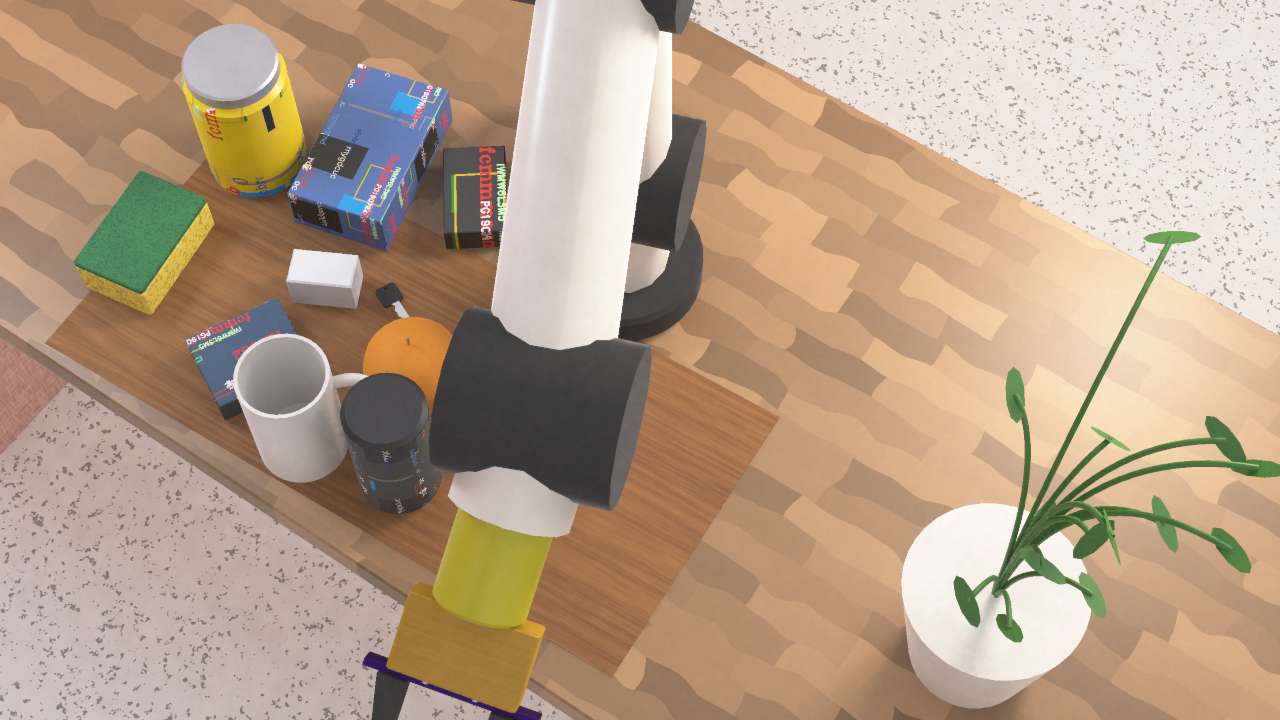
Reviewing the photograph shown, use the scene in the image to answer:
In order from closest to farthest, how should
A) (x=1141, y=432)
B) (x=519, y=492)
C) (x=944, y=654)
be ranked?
(x=519, y=492)
(x=944, y=654)
(x=1141, y=432)

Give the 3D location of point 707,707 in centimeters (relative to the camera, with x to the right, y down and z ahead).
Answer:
(5.1, 26.3, 143.6)

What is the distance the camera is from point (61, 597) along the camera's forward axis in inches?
86.55

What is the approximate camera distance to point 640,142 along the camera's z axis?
1.193 metres

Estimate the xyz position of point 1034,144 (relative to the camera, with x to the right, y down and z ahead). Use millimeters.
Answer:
(521, -285, 2508)

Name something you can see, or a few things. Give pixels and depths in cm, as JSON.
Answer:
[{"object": "sponge", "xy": [144, 242], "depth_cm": 158.5}, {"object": "jar", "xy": [244, 110], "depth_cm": 154.6}]

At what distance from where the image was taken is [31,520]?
88.38 inches

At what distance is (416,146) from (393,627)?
0.747 metres

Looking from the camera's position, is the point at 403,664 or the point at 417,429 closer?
the point at 403,664

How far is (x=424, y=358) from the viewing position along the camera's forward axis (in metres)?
1.498

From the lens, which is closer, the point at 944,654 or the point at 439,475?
the point at 944,654

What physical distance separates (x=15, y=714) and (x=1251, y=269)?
1591 millimetres

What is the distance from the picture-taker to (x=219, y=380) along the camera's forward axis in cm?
154.0

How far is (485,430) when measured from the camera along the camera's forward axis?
1141 mm

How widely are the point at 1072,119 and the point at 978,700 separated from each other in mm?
1304

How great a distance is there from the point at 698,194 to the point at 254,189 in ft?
1.261

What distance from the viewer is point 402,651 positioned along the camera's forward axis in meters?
1.209

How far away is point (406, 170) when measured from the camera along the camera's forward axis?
1614mm
